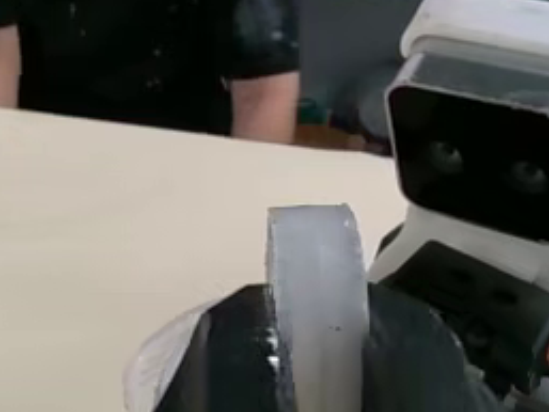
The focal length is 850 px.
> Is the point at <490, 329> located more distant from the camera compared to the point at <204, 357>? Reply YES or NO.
YES
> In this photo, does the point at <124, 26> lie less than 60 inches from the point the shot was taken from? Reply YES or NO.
YES
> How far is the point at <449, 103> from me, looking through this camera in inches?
6.6 inches
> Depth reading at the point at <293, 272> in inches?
3.5 inches
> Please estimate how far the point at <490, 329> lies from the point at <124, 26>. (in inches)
30.1 inches
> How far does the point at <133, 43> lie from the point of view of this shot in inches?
35.4 inches
